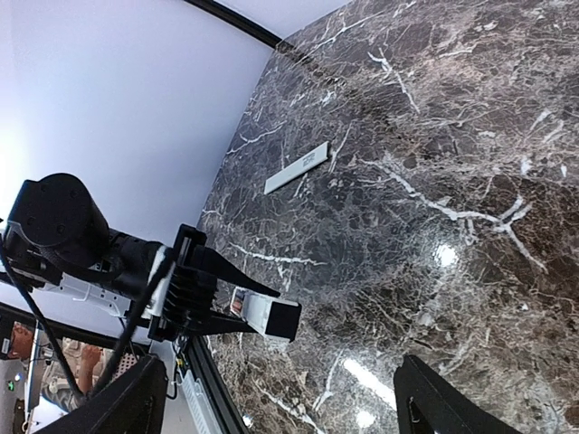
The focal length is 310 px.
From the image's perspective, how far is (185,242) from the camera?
0.244 metres

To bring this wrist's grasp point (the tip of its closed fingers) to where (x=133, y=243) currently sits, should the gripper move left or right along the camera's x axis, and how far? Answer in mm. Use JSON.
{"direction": "left", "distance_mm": 128}

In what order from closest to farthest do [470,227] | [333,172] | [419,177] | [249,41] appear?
[470,227], [419,177], [333,172], [249,41]

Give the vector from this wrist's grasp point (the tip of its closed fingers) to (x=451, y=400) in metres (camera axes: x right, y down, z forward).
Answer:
(0.044, -0.005, -0.032)

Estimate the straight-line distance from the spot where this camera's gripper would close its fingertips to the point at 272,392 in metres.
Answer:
0.277

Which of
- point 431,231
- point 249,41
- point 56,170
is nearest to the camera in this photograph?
point 431,231

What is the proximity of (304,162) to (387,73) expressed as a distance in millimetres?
167

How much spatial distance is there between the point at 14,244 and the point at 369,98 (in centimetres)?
41.9

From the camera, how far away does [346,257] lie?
30.8 centimetres

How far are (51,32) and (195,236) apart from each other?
0.784 meters

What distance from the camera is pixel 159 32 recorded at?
691 millimetres

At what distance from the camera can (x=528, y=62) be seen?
181 millimetres

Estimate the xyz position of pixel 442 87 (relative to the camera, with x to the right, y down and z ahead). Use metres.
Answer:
(0.161, -0.130, 0.261)

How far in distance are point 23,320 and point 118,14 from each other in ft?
2.939

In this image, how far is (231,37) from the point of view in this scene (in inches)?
30.79

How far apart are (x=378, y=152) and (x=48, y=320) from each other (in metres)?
0.931

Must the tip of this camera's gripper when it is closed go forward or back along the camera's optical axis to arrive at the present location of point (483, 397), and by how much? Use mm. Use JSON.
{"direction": "forward", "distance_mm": 55}

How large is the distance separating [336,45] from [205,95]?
1.416ft

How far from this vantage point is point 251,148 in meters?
0.648

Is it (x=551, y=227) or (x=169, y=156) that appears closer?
(x=551, y=227)

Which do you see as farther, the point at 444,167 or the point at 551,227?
the point at 444,167

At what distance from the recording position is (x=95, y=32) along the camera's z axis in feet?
2.007

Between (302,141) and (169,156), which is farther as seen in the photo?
(169,156)

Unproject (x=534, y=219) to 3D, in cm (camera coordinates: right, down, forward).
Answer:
(17.0, 0.1, 16.0)

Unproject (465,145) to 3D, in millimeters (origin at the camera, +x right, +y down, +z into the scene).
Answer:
(156, -61, 225)

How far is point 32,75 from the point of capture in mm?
558

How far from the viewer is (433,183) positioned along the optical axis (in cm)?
24.4
